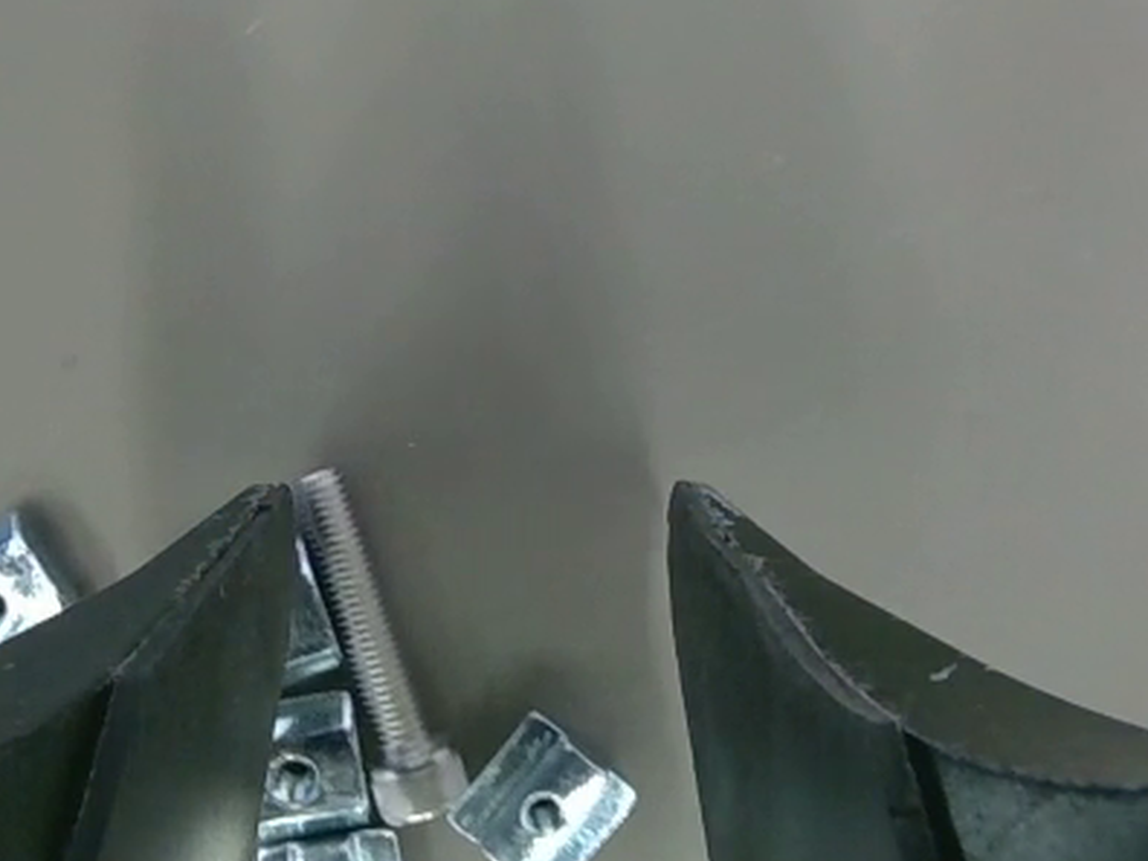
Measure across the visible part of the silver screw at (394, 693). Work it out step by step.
Real span ≈ 5.0 cm
Endpoints: (335, 472), (428, 816)
Span in pixels = √((428 - 335)² + (816 - 472)²) = 356 px
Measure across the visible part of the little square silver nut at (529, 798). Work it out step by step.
Real span ≈ 1.9 cm
Endpoints: (490, 765), (595, 852)
Span in pixels = √((595 - 490)² + (852 - 765)²) = 136 px
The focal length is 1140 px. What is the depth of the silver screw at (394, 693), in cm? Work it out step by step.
Depth = focal length × real span / span in pixels = 1140 × 5.0 / 356 = 16.0 cm
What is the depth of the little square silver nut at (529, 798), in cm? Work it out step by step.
Depth = focal length × real span / span in pixels = 1140 × 1.9 / 136 = 15.9 cm
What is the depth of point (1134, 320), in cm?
16.2
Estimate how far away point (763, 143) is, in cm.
16.0
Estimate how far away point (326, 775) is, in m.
0.155
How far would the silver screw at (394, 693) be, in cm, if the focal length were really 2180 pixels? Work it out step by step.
Depth = focal length × real span / span in pixels = 2180 × 5.0 / 356 = 30.6 cm
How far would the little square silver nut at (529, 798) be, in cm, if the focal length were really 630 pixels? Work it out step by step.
Depth = focal length × real span / span in pixels = 630 × 1.9 / 136 = 8.8 cm
